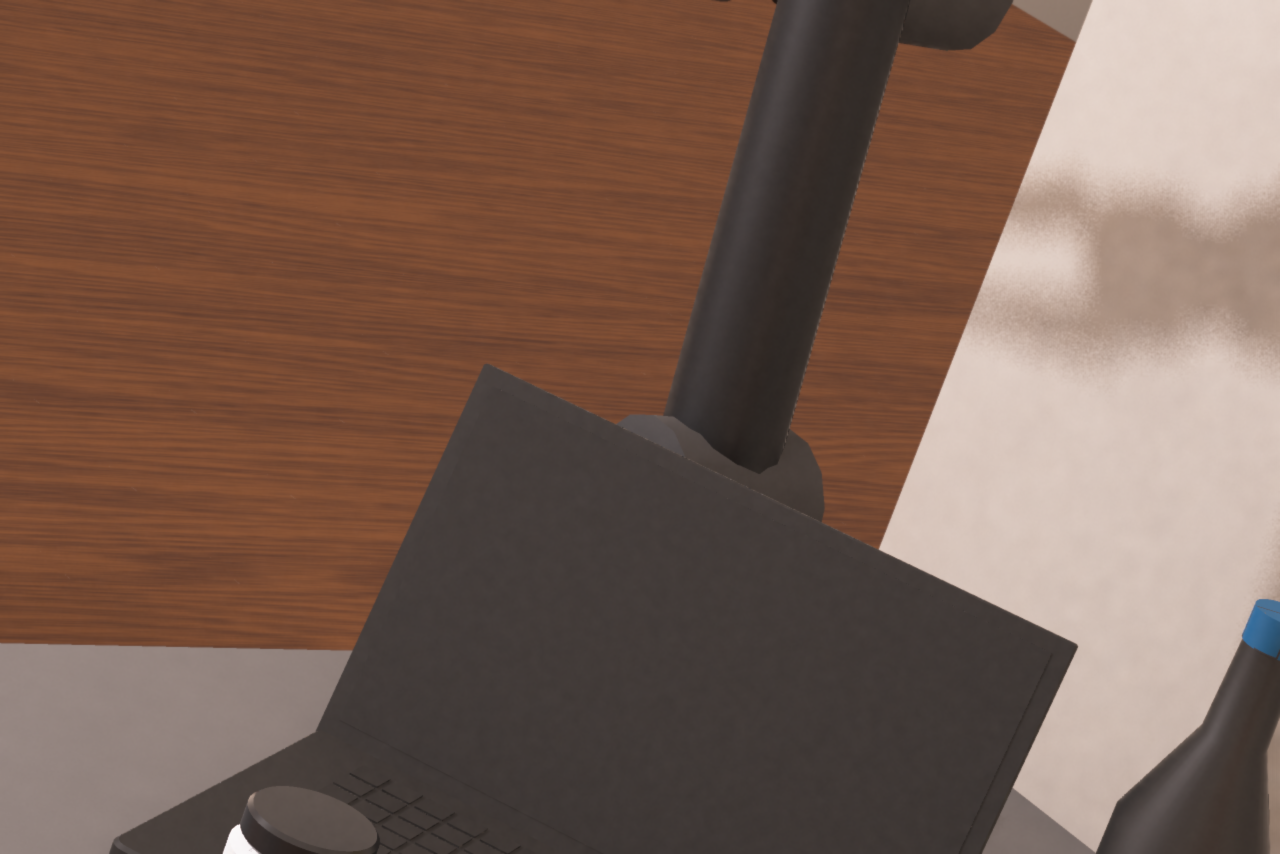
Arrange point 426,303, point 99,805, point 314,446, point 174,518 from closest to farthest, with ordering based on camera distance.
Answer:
1. point 99,805
2. point 174,518
3. point 314,446
4. point 426,303

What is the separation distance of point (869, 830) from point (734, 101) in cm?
453.6

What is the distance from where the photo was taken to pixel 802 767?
2.207 m

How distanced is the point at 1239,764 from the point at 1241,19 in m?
0.587

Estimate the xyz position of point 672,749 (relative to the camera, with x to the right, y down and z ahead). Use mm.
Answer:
(16, 160, 2225)

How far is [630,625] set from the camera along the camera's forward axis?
88.05 inches

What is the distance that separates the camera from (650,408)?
203.23 inches

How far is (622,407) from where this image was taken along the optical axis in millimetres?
5130

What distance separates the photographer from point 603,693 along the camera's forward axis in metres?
2.237

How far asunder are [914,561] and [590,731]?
44.7 cm

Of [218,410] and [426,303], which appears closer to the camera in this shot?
[218,410]

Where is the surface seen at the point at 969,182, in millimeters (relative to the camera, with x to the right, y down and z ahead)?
(494, -367, 6712)

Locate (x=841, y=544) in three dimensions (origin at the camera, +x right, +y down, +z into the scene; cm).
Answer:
(10.0, 5.8, 221.1)

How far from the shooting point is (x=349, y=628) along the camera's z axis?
4.223m

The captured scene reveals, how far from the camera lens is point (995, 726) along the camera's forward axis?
2.183m

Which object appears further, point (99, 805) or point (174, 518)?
point (174, 518)

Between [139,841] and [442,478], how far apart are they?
28.3 centimetres

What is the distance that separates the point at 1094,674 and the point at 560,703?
410 mm

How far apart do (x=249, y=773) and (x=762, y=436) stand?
0.314 m

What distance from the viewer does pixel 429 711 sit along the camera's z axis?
2.261 metres

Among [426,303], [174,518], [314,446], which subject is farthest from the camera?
[426,303]

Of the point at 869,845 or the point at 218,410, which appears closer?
the point at 869,845

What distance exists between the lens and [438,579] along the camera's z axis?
2265 millimetres
